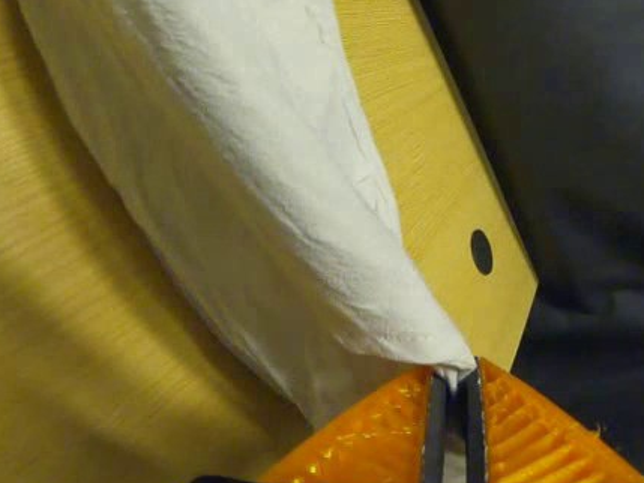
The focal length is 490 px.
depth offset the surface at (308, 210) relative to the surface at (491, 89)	-0.404 metres
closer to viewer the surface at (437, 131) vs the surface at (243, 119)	the surface at (243, 119)
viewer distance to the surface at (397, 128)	0.433 metres
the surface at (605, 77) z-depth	0.422 metres
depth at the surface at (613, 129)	0.456 metres
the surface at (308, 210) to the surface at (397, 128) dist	0.346 metres
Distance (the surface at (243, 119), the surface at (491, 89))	0.497 metres
